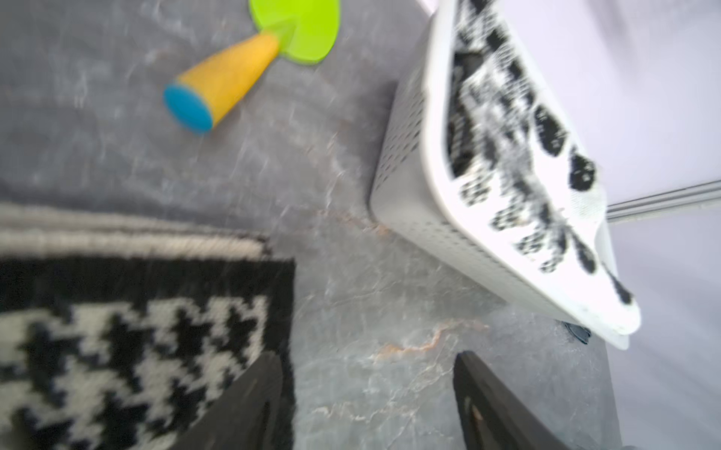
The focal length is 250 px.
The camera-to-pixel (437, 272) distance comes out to 26.9 centimetres.
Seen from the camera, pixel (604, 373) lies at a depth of 54.0 centimetres.
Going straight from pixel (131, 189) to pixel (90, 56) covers 7.0 centimetres.
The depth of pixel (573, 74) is 45.5 centimetres.
